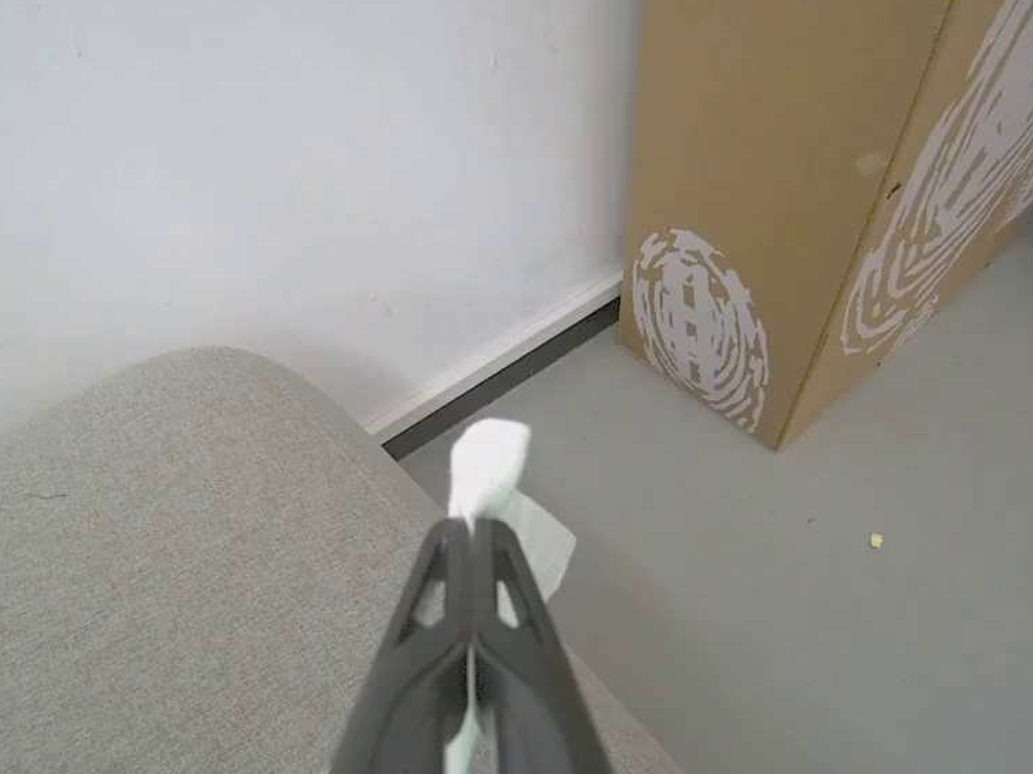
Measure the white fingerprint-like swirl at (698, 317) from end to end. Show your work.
True size ~ 21.2 cm
Endpoints: (676, 228), (722, 413)
Size in the image = sqrt((722 - 676)**2 + (413 - 228)**2) = 191 px
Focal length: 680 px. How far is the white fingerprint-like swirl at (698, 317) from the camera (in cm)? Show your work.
Depth = focal length * true size / size in the image = 680 * 21.2 / 191 = 75.5 cm
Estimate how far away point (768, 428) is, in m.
0.71
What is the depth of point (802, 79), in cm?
48.6
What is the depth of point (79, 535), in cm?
34.0
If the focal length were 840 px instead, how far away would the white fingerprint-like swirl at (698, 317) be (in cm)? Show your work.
Depth = focal length * true size / size in the image = 840 * 21.2 / 191 = 93.2 cm
